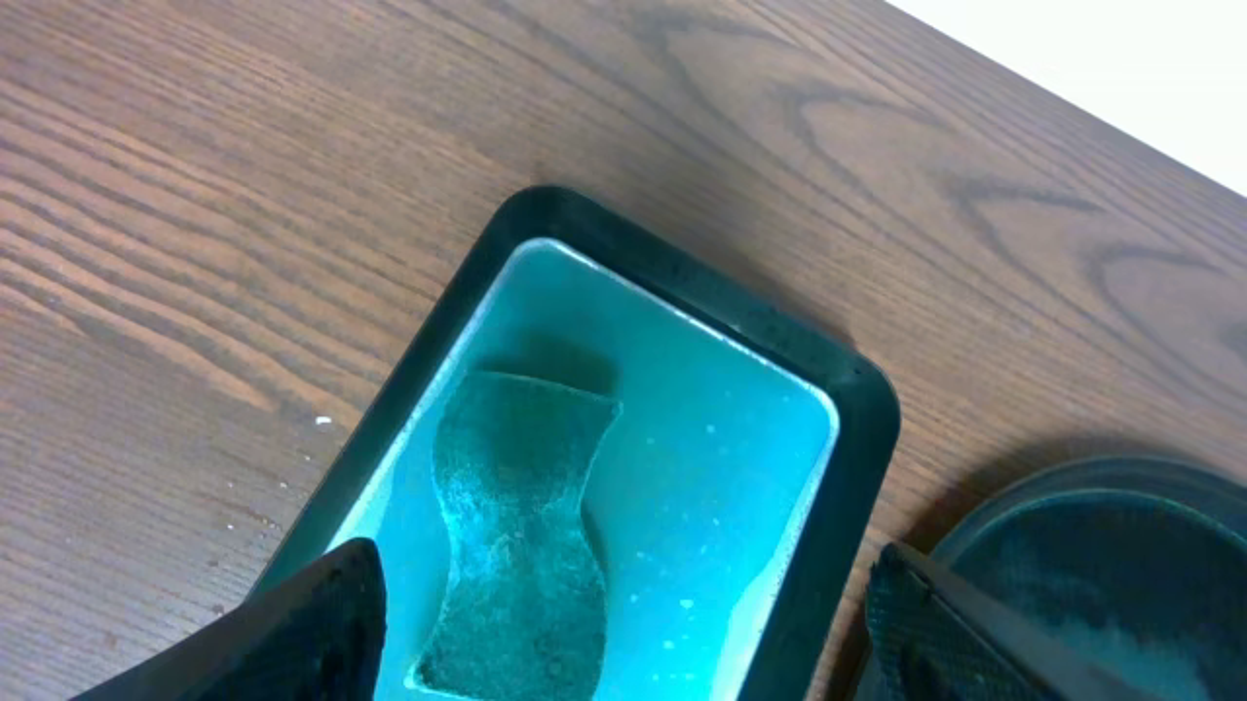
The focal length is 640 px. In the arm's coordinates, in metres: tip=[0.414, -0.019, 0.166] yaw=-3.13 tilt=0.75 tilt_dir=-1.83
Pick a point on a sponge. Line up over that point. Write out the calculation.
Sponge: pixel (511, 526)
Going straight down, the gripper lands at: (529, 543)
Offset right in the image: about -0.007 m
Offset up in the image: about 0.006 m
Image right, in the arm's axes = (cos(yaw), sin(yaw)) = (cos(-3.13), sin(-3.13)) = (-1.000, -0.012)
Image up, in the arm's axes = (-sin(yaw), cos(yaw)) = (0.012, -1.000)
Move = offset right * image right + offset up * image up = -0.007 * (-1.000, -0.012) + 0.006 * (0.012, -1.000) = (0.007, -0.006) m
Target = tip + move = (0.414, -0.019) + (0.007, -0.006) = (0.421, -0.025) m
Distance to move = sqrt(0.007^2 + (-0.006)^2) = 0.009 m
Already lined up (within 0.02 m)? 0.009 < 0.02, so yes
